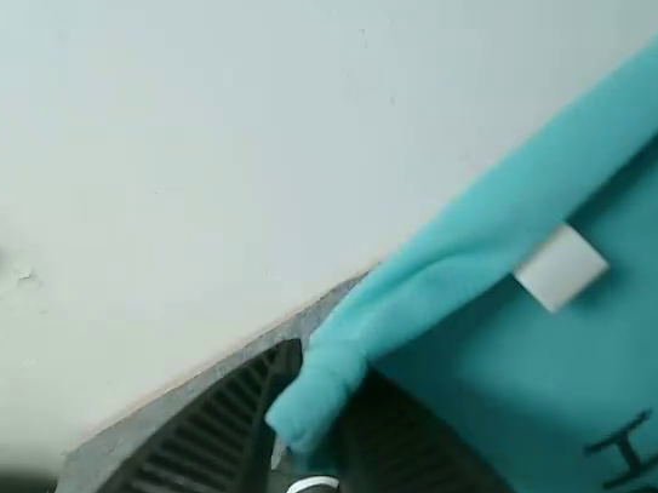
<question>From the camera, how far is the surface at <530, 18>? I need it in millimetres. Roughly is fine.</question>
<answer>413 millimeters</answer>
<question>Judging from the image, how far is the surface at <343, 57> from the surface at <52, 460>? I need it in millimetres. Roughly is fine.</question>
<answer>600 millimeters</answer>
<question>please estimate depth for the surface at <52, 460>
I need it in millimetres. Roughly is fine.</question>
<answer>678 millimeters</answer>
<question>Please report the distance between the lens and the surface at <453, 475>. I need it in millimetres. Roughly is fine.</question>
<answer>87 millimeters</answer>
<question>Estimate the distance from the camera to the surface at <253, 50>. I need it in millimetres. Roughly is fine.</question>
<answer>399 millimeters</answer>
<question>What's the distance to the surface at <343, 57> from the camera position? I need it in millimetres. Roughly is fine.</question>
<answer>411 millimeters</answer>
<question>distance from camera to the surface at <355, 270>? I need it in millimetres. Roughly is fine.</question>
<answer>537 millimeters</answer>
